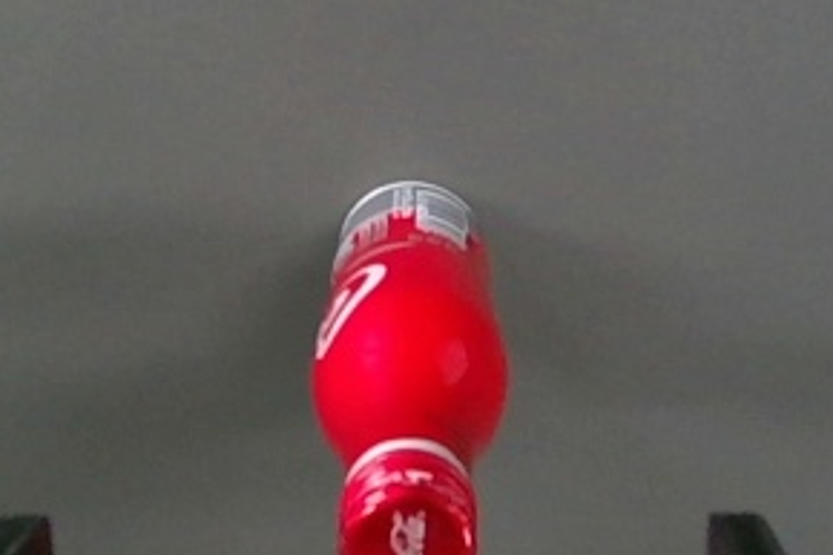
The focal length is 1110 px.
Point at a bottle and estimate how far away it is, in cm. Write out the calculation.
Location: (409, 383)
Edges: (314, 393), (504, 393)
Span in pixels = 504 - 314 = 190 px
Actual span: about 4.8 cm
Depth = focal length * actual span / span in pixels = 1110 * 4.8 / 190 = 28.0 cm
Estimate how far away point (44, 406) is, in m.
0.404
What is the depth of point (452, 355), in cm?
27.2
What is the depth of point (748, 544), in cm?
12.6
